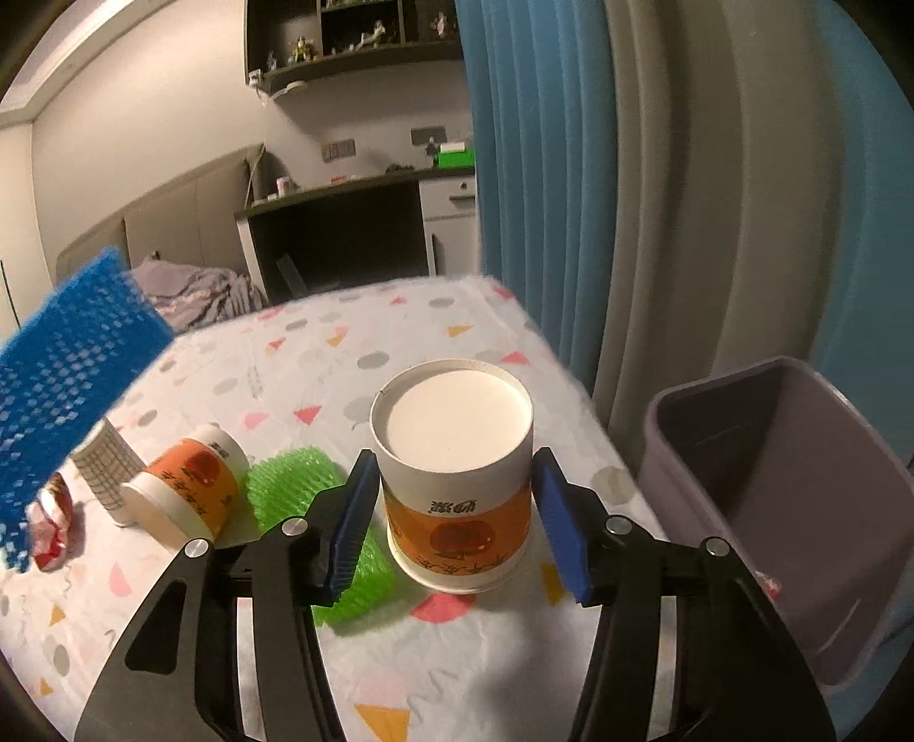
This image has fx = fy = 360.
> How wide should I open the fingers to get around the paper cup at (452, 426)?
That'd be about 4.7cm.
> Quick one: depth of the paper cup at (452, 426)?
Somewhere near 10.8cm.
